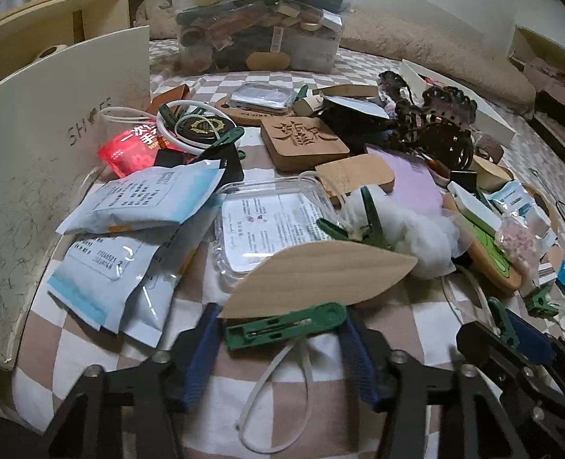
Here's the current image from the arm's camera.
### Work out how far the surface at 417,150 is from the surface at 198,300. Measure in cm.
24.9 cm.

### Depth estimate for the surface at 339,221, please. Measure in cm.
14.5 cm.

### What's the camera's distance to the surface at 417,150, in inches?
9.0 in.

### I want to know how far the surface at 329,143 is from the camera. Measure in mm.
202 mm.

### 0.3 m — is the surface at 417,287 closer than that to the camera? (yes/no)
Yes.

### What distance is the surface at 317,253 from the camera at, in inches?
4.3 in.

